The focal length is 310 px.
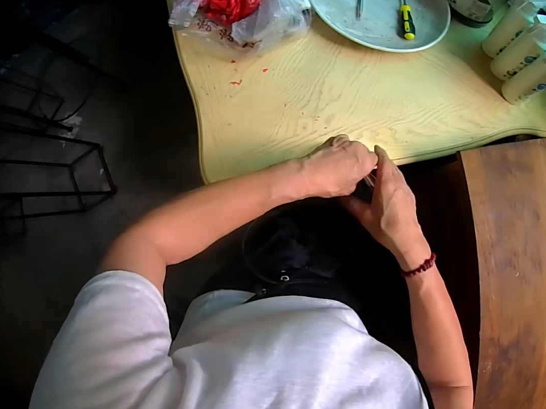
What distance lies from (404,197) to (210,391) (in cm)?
29.6

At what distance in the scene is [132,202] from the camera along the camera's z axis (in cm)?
146.2

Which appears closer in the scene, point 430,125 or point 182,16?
point 182,16

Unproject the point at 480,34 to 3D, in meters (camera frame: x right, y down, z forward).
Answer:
(0.497, -0.411, 0.531)

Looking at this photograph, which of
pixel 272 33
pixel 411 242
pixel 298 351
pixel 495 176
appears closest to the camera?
pixel 298 351

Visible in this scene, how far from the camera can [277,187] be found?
339mm

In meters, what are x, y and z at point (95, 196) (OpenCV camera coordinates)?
(-0.969, -0.059, 1.519)

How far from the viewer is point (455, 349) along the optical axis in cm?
30.4

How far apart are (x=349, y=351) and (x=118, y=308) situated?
0.197 m

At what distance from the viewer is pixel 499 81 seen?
20.47 inches

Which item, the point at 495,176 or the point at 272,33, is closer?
the point at 495,176

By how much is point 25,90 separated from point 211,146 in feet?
6.817

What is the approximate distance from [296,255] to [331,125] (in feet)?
0.983

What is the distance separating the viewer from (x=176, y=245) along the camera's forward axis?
1.072 feet

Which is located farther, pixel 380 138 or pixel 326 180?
pixel 380 138

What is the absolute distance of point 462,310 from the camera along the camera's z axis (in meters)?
0.511

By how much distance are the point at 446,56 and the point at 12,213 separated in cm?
243.9

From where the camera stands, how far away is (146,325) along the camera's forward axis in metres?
0.208

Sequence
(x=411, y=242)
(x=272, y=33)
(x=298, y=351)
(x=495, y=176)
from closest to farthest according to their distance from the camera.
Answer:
(x=298, y=351), (x=411, y=242), (x=495, y=176), (x=272, y=33)

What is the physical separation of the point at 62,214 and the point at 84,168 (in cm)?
34.8

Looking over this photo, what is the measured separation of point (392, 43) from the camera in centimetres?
54.9

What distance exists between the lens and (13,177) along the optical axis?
60.79 inches

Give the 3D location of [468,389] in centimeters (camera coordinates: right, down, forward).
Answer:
(25.7, 22.4, 28.6)
